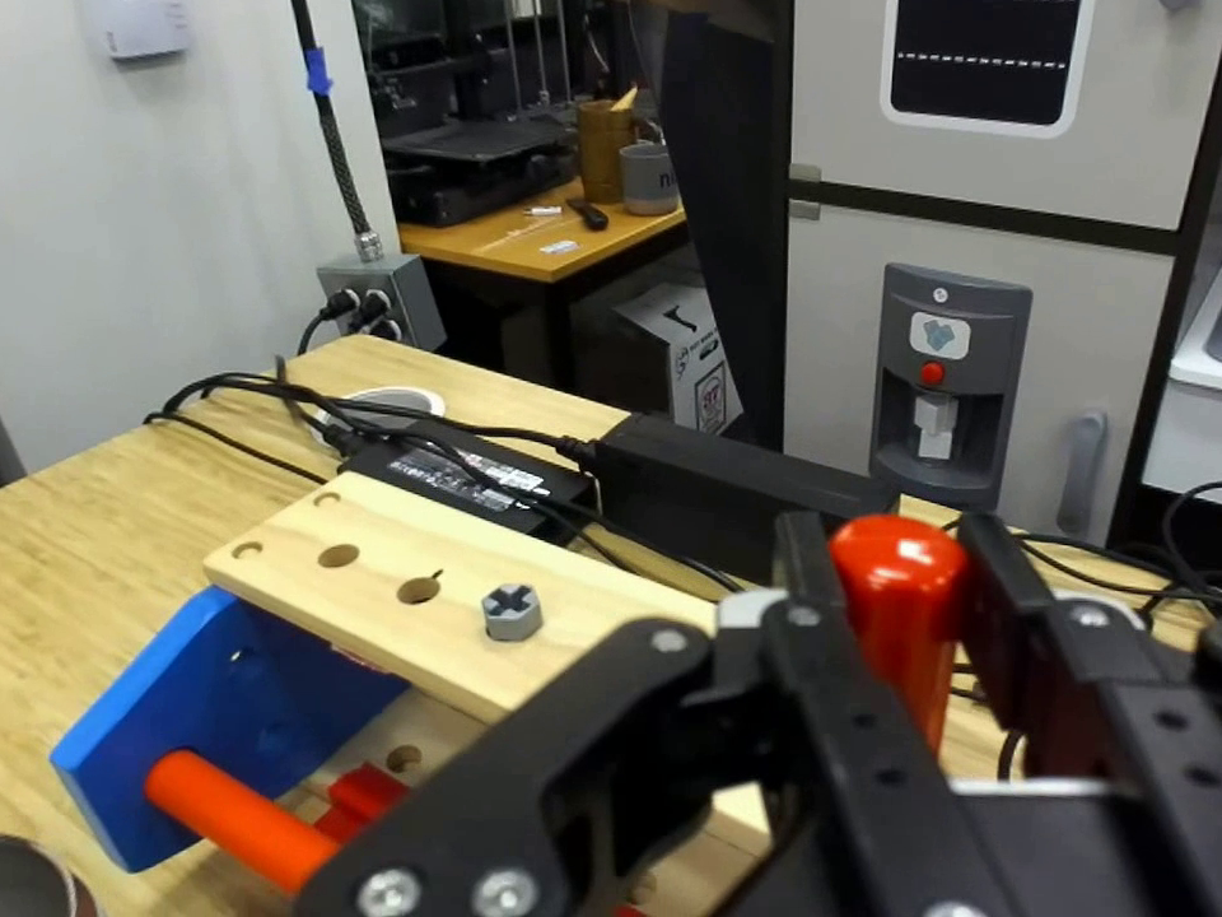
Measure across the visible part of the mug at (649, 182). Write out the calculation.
Actual size ≈ 9.8 cm
Edge pixels: (646, 144), (653, 214)
Apparent size = √((653 − 646)² + (214 − 144)²) = 70 px
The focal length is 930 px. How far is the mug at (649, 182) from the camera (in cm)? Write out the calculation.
Distance from the camera = focal length × actual size / apparent size = 930 × 9.8 / 70 = 130.2 cm
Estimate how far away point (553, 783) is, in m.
0.10
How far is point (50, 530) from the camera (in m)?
0.56
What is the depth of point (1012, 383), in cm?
67.0
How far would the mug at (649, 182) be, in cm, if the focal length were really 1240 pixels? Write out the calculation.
Distance from the camera = focal length × actual size / apparent size = 1240 × 9.8 / 70 = 173.6 cm
